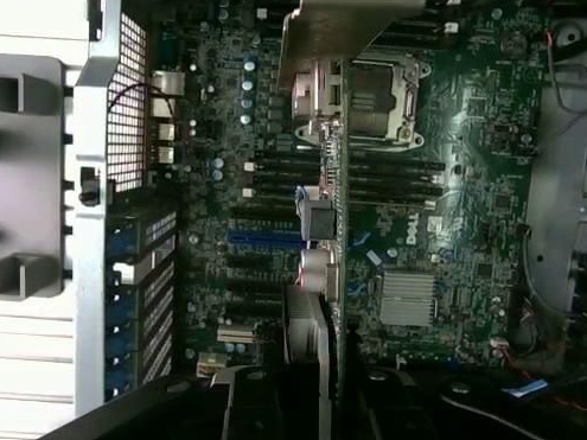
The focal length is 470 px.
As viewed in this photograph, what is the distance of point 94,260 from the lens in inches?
9.27

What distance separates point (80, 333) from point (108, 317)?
0.027 meters

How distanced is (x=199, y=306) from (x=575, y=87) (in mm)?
361

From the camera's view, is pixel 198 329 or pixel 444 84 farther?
pixel 198 329

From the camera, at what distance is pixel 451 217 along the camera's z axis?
1.268 feet

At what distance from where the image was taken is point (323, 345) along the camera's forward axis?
0.125 m

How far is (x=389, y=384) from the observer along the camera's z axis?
0.356 feet

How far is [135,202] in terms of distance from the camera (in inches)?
12.24

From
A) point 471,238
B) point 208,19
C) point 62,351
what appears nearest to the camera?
point 208,19

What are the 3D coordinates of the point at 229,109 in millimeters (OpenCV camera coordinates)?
(-51, -88, 371)

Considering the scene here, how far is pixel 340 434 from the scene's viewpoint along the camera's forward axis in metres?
0.116

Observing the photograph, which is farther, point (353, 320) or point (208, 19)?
point (353, 320)

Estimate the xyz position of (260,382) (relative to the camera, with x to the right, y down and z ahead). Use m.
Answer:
(-0.008, 0.037, 0.108)

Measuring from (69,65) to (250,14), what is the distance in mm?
160

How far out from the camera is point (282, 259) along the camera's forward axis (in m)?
0.390

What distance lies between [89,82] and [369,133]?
0.219m

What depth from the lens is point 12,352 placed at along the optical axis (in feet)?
1.374

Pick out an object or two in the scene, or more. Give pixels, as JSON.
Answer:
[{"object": "gpu", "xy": [324, 273]}]
